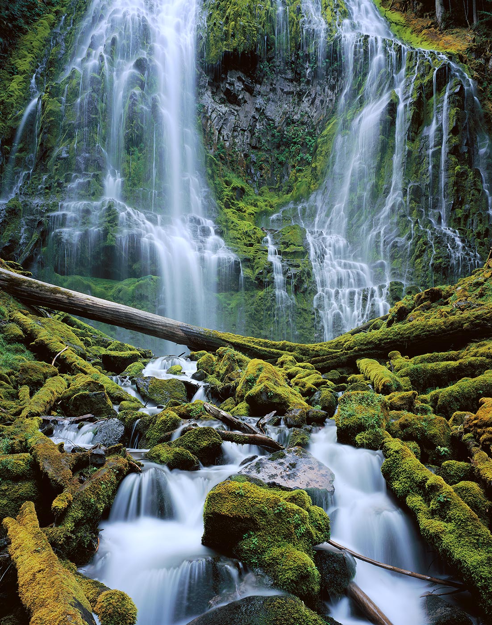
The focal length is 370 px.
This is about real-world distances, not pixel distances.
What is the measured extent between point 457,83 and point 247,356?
21.2 m

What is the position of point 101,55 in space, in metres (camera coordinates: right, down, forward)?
(-9.32, -16.54, 23.53)

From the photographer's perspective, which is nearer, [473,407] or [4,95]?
[473,407]

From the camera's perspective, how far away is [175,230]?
20.3 meters

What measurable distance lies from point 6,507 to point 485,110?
2676 centimetres

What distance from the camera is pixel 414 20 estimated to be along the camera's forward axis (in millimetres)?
26875

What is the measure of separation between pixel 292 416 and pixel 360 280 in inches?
599

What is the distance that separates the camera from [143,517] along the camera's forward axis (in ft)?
12.4

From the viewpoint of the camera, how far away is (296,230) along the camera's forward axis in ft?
73.2

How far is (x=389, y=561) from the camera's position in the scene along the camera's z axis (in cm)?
337

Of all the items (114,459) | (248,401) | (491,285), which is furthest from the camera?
(491,285)

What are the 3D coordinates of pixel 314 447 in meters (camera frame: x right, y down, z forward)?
(0.93, 1.82, 4.92)

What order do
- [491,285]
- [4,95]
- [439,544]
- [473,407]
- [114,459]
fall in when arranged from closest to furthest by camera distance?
[439,544]
[114,459]
[473,407]
[491,285]
[4,95]

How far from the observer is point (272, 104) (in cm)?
2780

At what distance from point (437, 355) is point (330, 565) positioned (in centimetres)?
499

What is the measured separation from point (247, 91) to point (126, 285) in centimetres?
1908

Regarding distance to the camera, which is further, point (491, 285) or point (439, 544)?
point (491, 285)

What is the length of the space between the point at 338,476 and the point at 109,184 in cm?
2053

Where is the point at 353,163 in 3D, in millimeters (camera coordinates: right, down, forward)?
(6829, -9458, 23156)

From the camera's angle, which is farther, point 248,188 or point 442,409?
point 248,188

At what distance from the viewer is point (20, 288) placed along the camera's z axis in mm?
8805

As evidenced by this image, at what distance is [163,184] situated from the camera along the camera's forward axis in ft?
73.5

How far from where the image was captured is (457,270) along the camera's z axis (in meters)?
17.4
